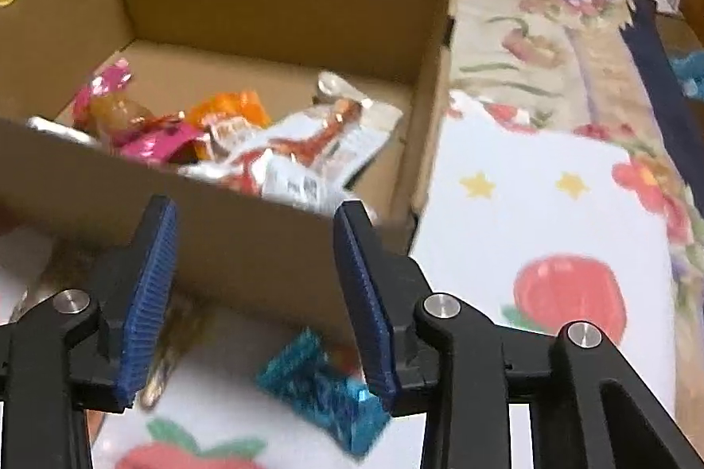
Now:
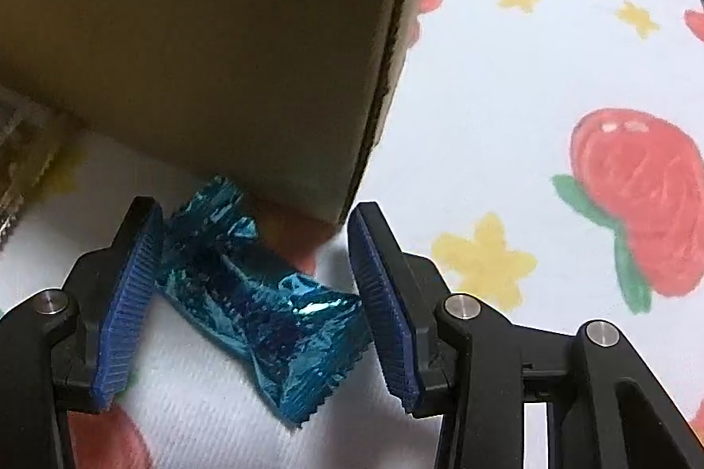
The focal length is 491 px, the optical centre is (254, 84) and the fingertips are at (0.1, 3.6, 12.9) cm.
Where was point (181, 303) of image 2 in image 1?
[292, 403]
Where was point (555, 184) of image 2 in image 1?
[503, 311]
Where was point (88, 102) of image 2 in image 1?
[209, 285]
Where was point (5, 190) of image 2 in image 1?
[167, 348]
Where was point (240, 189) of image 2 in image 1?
[317, 335]
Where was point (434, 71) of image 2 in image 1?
[426, 251]
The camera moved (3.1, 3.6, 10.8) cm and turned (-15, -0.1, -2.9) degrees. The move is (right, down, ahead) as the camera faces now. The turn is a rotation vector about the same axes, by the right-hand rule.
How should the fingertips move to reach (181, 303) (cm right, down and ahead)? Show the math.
Match in image 1: (292, 403)
Lens distortion: too large to triangulate
Estimated depth: about 12.0 cm
Right of the camera: about -1.9 cm
Down from the camera: about 5.8 cm
Offset = (right, down, depth) - fingertips = (-1.9, 5.8, 12.0) - (0.1, 3.6, 12.9) = (-2.0, 2.2, -0.9) cm
Is that point where the fingertips would close? no
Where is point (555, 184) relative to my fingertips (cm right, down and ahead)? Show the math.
Match in image 1: (503, 311)
Lens distortion: too large to triangulate
Estimated depth: about 13.8 cm
Right of the camera: about 10.0 cm
Down from the camera: about 3.3 cm
Offset = (right, down, depth) - fingertips = (10.0, 3.3, 13.8) - (0.1, 3.6, 12.9) = (9.9, -0.3, 0.9) cm
Is that point where the fingertips would close? no
